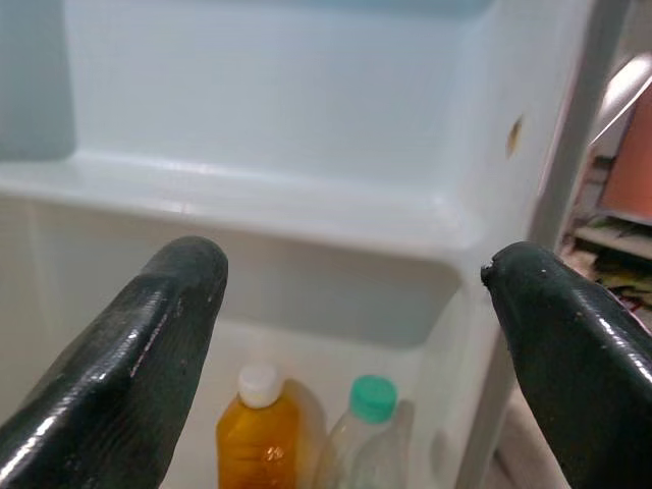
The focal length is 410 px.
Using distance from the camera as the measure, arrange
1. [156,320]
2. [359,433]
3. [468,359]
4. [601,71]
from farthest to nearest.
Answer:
[359,433]
[468,359]
[601,71]
[156,320]

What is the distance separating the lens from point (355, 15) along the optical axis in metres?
0.208

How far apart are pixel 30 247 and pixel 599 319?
34.2 cm

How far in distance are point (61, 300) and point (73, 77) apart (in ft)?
0.541

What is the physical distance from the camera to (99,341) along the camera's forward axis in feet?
0.199

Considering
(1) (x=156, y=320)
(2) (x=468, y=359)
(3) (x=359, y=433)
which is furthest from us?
(3) (x=359, y=433)

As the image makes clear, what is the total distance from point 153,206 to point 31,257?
154 millimetres

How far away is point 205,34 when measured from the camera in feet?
0.744

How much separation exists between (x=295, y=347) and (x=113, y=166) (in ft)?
0.548

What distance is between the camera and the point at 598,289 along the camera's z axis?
0.245 feet

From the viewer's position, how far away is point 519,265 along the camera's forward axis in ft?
0.298

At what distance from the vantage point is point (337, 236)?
193 millimetres

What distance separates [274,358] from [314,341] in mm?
34

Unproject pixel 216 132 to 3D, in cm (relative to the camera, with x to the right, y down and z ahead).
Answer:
(-6.5, -6.5, 24.3)

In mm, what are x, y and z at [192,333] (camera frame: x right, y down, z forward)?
(-25, 17, 76)

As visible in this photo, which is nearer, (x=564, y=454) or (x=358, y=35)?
(x=564, y=454)

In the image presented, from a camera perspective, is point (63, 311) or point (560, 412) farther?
point (63, 311)

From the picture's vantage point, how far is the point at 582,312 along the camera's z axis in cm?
7.0

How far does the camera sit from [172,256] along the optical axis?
8.3 cm

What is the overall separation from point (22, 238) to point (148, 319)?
0.291 m

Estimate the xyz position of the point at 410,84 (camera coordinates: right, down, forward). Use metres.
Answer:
(0.044, -0.082, 0.213)

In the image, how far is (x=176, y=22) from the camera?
0.228m

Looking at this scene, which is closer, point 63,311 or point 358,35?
point 358,35
